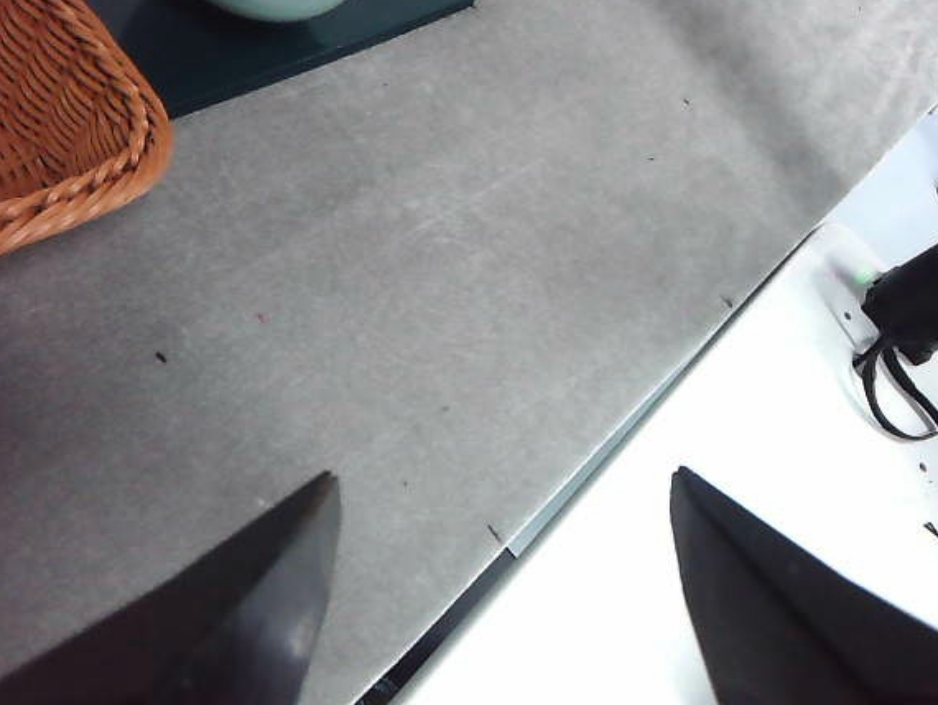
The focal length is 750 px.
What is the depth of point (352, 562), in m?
0.302
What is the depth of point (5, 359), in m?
0.280
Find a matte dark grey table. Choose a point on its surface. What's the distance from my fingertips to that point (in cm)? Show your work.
Where the fingertips would meet: pixel (513, 490), depth ≈ 12.3 cm
Matte dark grey table: pixel (463, 244), depth ≈ 39.5 cm
Ahead = object depth - fingertip depth = 39.5 - 12.3 = 27.2 cm
Right of the fingertips ≈ -2.4 cm
Down from the fingertips ≈ -6.5 cm
Total distance = √(ahead² + right² + down²) = √(27.2² + (-2.4)² + (-6.5)²) = 28.1 cm
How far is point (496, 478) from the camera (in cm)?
34.5
